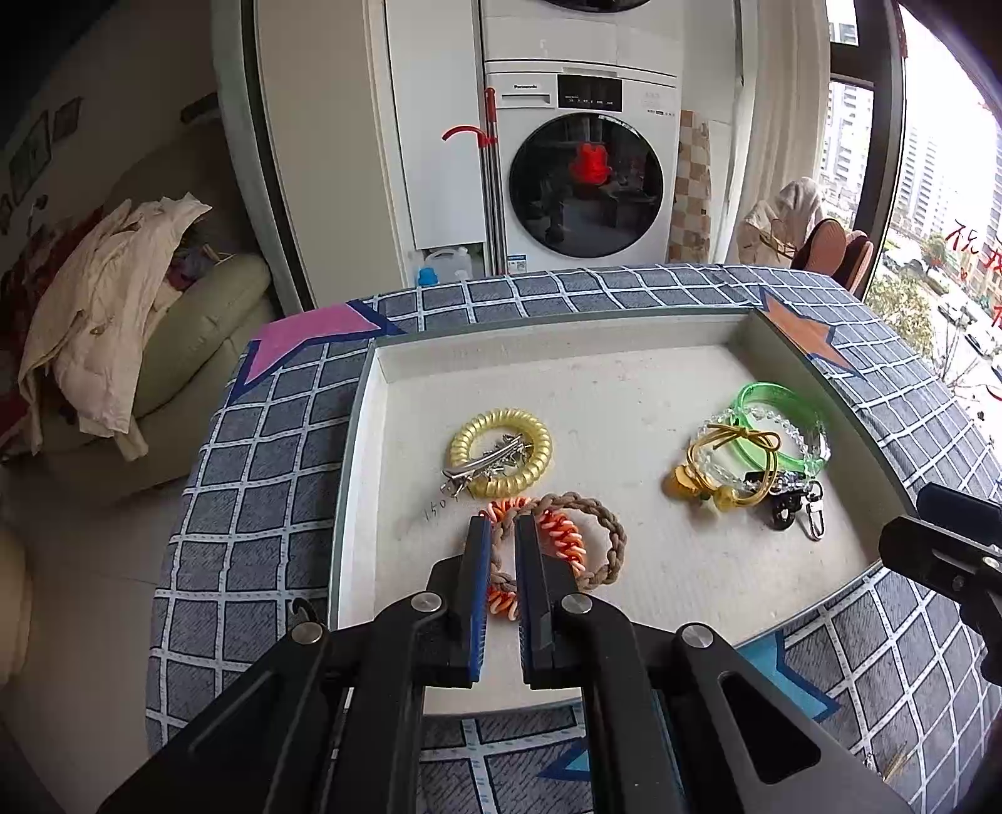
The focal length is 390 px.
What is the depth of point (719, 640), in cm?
6.2
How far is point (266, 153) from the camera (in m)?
0.591
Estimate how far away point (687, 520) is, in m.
0.170
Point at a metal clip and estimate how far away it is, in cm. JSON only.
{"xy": [509, 453], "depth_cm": 19.5}
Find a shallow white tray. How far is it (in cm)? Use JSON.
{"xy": [620, 391], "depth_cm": 23.5}
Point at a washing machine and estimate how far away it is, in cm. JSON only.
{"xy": [586, 136], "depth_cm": 87.0}
